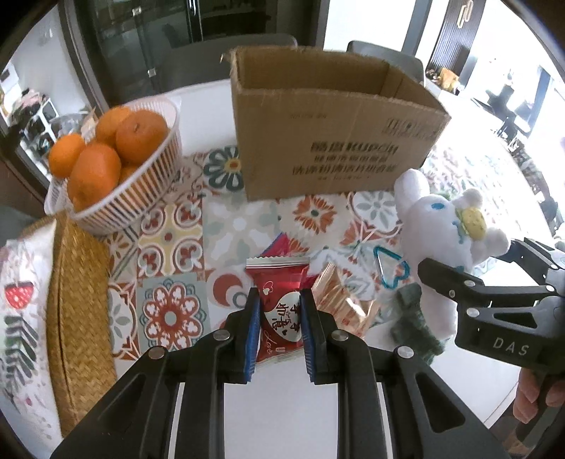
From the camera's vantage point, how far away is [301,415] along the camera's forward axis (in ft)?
0.56

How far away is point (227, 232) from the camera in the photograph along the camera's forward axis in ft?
0.82

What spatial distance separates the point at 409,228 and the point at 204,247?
210 millimetres

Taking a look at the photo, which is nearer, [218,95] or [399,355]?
[399,355]

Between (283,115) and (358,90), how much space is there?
0.21 m

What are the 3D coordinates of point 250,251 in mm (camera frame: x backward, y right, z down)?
(-242, -33, 13)

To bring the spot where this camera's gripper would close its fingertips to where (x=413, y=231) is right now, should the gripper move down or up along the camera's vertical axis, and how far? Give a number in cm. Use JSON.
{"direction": "up", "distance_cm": 4.1}

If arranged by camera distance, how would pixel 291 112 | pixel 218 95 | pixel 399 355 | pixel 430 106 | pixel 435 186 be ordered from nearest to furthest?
pixel 399 355 → pixel 291 112 → pixel 430 106 → pixel 435 186 → pixel 218 95

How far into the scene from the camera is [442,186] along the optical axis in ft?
1.00

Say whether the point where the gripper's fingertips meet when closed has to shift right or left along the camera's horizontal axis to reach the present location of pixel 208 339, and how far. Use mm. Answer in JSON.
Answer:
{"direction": "left", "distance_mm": 27}

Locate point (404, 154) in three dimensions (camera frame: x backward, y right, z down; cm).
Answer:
(-21.2, 14.7, -10.1)

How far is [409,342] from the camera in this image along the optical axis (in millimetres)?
187

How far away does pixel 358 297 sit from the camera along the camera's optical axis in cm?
22.4

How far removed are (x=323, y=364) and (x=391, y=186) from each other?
0.937ft

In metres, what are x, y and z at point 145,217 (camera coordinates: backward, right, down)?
(-0.256, -0.184, -0.031)

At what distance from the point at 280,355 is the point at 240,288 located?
0.12 metres

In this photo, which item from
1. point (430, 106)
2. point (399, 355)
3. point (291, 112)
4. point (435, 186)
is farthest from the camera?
point (435, 186)

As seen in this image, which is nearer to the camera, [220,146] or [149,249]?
[149,249]

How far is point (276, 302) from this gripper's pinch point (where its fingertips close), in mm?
23

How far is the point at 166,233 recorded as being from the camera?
0.812 ft

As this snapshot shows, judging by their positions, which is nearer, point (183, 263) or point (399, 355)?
point (399, 355)

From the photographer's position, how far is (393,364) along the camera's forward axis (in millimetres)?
61

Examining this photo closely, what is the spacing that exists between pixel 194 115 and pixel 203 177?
18.3 centimetres

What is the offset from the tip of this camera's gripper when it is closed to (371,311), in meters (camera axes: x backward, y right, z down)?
(-0.071, 0.095, 0.039)

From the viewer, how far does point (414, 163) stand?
228 millimetres

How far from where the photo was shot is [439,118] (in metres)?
0.16

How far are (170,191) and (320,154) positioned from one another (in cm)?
21.0
